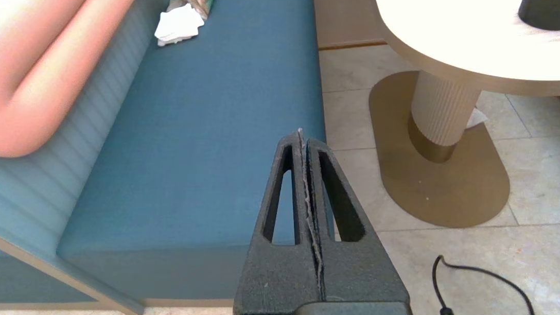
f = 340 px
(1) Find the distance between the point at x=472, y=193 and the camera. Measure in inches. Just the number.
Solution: 39
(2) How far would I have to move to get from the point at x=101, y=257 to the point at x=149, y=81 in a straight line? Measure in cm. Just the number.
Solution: 52
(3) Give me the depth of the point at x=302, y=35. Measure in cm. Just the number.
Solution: 99
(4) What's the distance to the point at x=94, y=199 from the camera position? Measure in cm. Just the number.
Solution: 75
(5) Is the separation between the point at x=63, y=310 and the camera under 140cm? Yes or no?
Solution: Yes.
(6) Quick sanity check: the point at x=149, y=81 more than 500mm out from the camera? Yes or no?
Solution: Yes.
